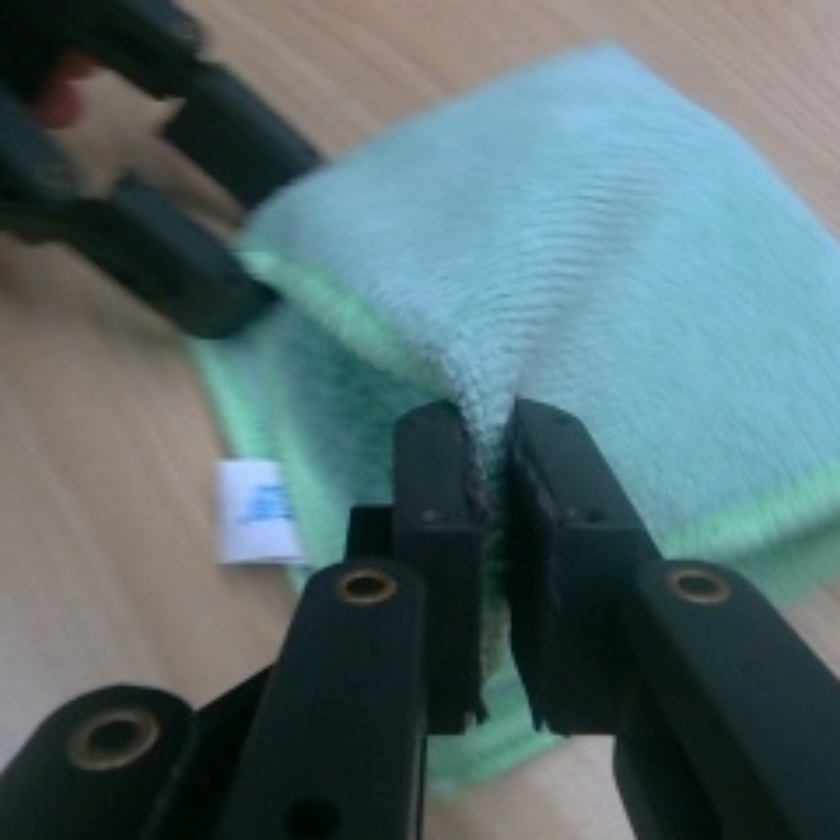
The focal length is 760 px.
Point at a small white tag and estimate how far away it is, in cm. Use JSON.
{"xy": [260, 533], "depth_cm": 13.6}
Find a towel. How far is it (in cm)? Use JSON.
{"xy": [449, 278], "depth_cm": 12.4}
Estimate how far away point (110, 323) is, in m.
0.18
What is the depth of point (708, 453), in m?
0.12
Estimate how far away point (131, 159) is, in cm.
21.1
